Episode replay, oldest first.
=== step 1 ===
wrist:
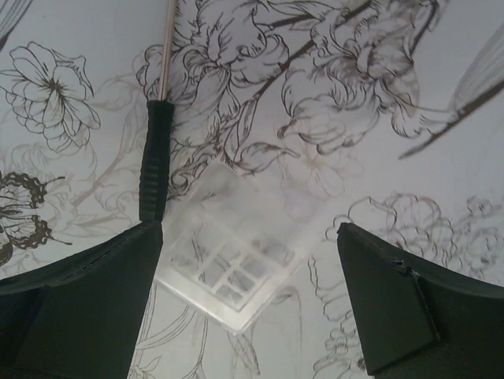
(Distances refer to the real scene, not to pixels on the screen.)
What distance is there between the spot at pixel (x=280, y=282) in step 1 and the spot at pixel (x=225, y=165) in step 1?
9.2 centimetres.

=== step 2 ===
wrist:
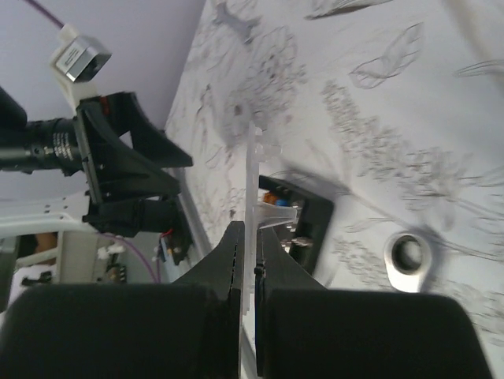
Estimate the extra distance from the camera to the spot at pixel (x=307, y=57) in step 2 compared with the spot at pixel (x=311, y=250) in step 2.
6.1 centimetres.

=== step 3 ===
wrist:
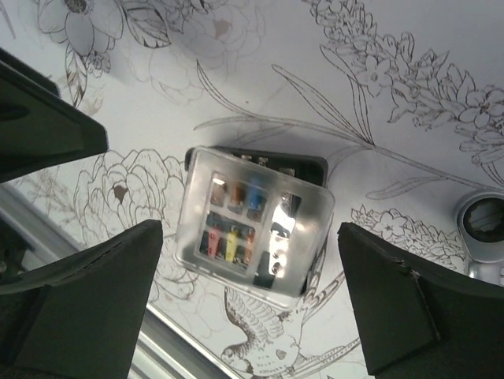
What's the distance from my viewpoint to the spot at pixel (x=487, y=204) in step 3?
17.8 centimetres.

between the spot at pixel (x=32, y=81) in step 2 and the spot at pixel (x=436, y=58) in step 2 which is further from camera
The spot at pixel (x=32, y=81) in step 2.

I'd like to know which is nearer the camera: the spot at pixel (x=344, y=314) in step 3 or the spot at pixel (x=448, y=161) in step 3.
The spot at pixel (x=448, y=161) in step 3.

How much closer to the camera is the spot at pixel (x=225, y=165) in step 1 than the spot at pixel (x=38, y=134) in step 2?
13.1 centimetres.

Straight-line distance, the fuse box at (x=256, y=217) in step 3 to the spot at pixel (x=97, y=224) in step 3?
17.1 centimetres.

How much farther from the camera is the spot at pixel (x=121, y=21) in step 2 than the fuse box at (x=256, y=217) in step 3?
47.5 centimetres.

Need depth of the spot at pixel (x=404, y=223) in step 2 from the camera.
22.2 centimetres.

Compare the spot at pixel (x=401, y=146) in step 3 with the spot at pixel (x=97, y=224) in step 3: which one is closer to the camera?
The spot at pixel (x=401, y=146) in step 3.

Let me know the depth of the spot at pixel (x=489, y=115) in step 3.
17.1 centimetres.

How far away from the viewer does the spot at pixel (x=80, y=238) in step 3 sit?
28.7 centimetres.

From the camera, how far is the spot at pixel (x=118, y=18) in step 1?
17.4 centimetres.

